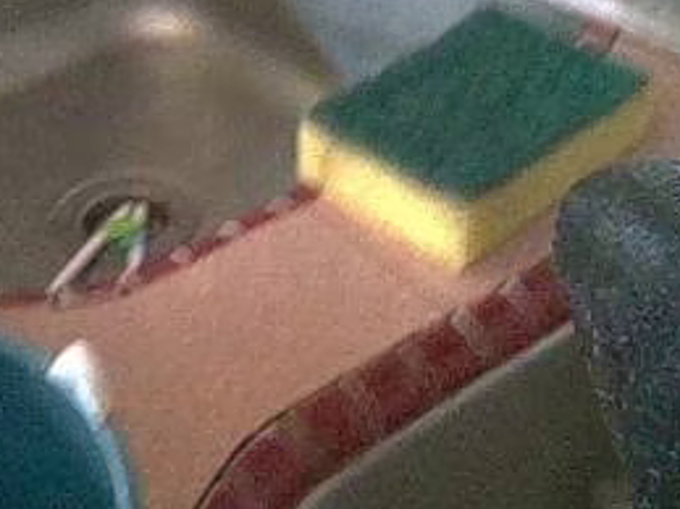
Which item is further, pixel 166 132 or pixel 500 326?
pixel 166 132

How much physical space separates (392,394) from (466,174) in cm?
6.8

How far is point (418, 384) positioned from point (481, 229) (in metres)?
0.049

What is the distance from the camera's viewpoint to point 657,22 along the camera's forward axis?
389mm

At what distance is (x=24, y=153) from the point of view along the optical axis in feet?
2.062

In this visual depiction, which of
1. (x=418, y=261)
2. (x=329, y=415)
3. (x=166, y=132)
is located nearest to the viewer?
(x=329, y=415)

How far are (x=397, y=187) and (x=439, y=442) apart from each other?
7.2 centimetres

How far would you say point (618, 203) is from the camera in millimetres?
97

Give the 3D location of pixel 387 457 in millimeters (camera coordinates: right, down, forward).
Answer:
(11, 51, 282)

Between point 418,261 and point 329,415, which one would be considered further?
point 418,261

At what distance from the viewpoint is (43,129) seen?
0.648m

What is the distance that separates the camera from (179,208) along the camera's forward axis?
1.942 ft

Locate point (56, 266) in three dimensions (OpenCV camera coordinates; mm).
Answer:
(-151, 7, 556)

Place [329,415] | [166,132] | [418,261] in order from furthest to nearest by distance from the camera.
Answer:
[166,132] > [418,261] > [329,415]

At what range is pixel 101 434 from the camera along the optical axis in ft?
0.513

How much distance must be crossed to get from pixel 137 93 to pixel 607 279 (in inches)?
24.12

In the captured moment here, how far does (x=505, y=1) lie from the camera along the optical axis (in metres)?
0.468

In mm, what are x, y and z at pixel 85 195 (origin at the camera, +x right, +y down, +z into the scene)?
(-147, -34, 602)

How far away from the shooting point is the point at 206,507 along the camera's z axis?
25.1cm

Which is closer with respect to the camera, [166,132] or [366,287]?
[366,287]

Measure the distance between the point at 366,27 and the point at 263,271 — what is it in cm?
29.2

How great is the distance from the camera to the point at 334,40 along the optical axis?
60.2cm

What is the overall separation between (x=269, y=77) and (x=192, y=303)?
1.221 ft
